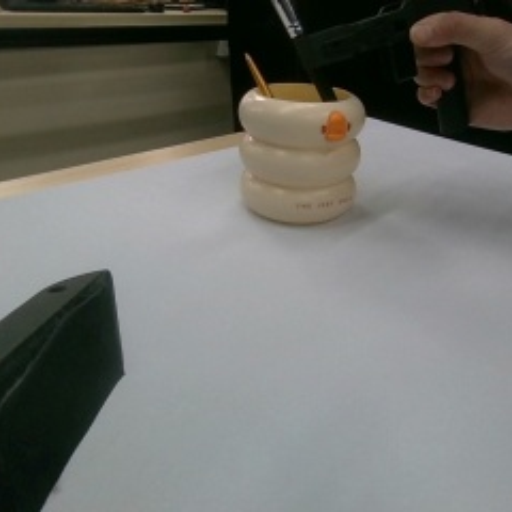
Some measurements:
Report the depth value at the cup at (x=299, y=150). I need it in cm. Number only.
35.2
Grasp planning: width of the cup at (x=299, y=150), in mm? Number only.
96
